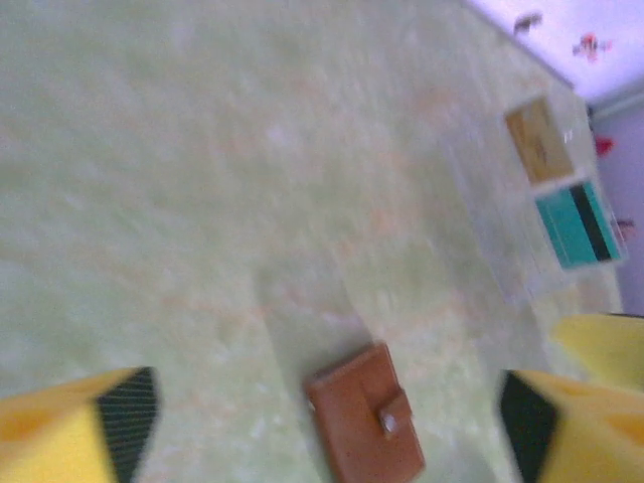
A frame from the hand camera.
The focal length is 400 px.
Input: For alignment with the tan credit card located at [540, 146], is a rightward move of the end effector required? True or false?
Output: true
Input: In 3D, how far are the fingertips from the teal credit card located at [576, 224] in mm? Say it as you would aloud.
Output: four hundred twenty millimetres
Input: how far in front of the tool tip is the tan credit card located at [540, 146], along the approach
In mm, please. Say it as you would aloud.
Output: three hundred forty-nine millimetres
